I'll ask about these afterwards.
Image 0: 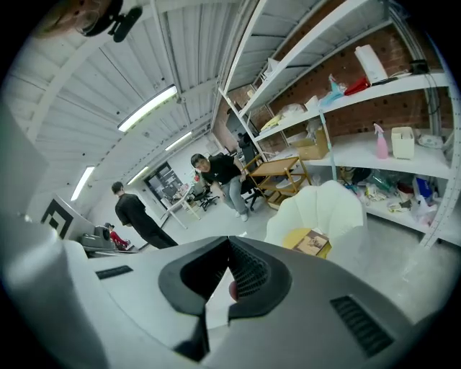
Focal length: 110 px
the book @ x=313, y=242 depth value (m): 0.58
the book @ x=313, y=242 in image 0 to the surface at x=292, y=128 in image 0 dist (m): 1.59
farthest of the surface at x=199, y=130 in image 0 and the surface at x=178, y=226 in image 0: surface at x=199, y=130 in image 0
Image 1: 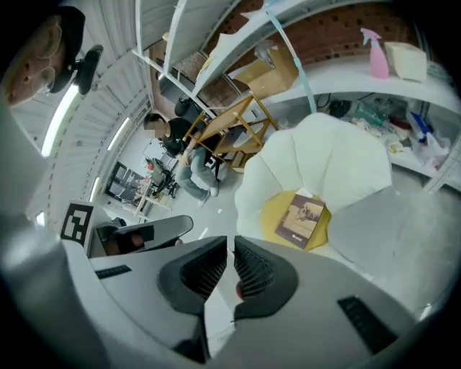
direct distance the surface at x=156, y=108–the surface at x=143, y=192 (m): 4.03
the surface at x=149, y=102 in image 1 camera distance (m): 3.23
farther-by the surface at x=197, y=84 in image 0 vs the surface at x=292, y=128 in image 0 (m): 0.60
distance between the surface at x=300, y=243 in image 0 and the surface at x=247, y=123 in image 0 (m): 1.61
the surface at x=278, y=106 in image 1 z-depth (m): 1.11
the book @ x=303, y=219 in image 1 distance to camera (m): 0.42
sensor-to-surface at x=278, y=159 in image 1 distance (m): 0.54
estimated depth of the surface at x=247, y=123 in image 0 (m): 1.52
